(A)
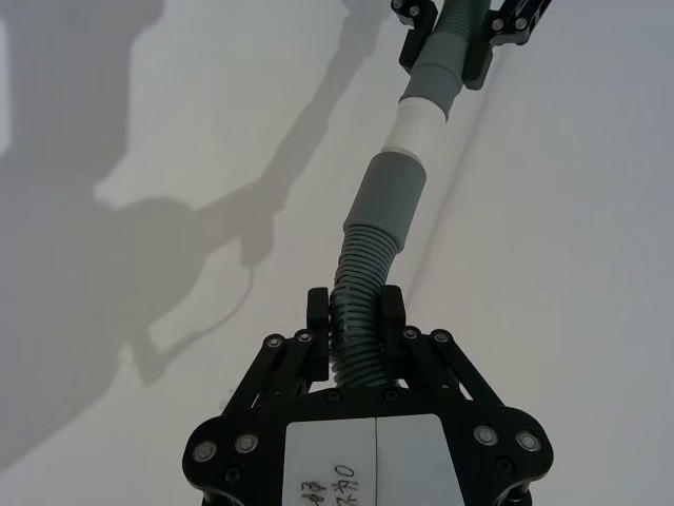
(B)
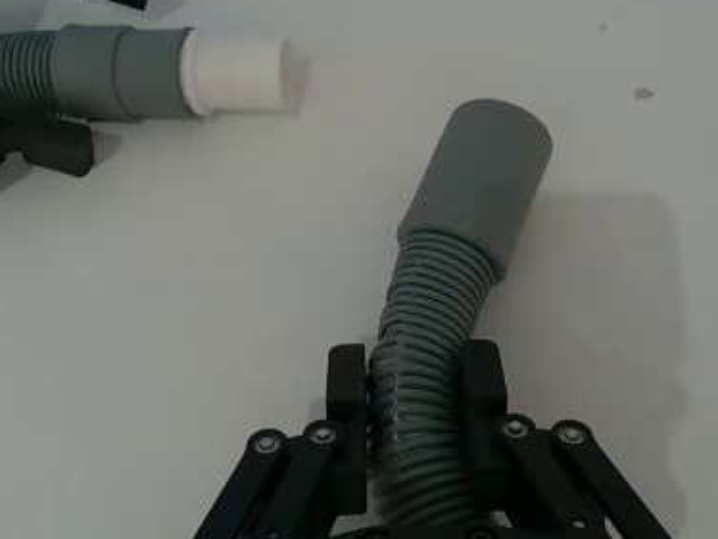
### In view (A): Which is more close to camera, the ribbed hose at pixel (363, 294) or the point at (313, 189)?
the ribbed hose at pixel (363, 294)

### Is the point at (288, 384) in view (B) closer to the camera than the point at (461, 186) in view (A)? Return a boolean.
true

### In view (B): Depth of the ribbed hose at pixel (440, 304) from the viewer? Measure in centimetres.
16.8 centimeters

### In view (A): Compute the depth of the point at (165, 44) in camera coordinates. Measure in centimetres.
17.1 centimeters

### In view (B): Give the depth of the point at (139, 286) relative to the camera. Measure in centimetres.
19.6 centimeters

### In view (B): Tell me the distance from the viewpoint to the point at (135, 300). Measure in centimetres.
19.4 centimeters

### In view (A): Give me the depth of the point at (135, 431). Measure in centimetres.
21.7 centimeters

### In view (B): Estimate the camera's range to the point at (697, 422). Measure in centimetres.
15.6 centimeters

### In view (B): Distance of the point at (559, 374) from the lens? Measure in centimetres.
16.7 centimeters

